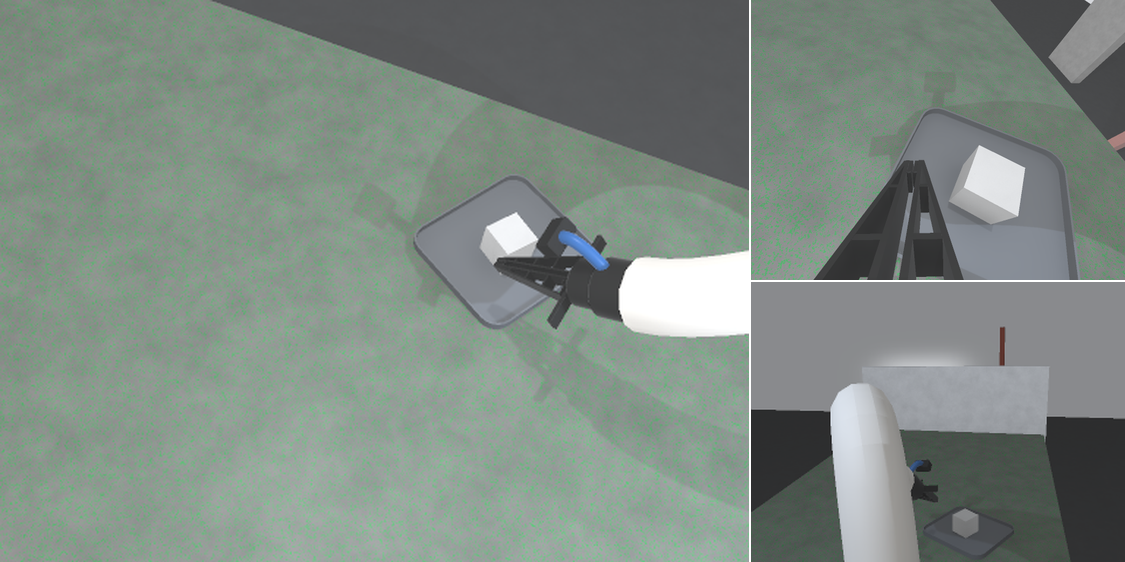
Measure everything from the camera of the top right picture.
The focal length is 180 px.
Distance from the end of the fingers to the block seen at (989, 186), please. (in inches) 3.1
